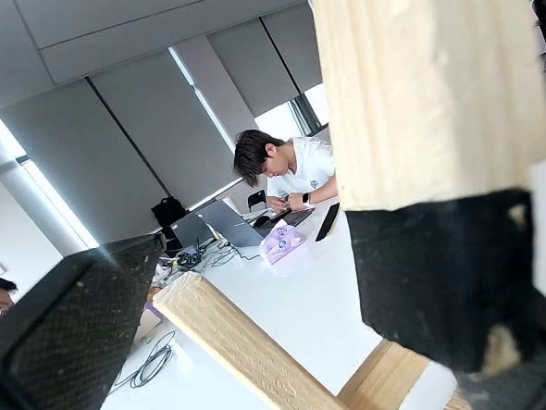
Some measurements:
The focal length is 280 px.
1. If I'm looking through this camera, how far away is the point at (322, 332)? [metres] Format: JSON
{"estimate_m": 0.404}
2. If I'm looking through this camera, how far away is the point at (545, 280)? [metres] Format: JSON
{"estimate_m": 0.286}
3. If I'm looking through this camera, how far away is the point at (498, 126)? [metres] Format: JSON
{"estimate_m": 0.063}
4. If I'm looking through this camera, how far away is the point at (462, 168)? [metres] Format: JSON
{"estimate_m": 0.063}
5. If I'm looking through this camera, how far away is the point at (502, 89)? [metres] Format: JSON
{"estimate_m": 0.063}
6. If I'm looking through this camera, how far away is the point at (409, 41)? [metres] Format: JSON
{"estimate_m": 0.068}
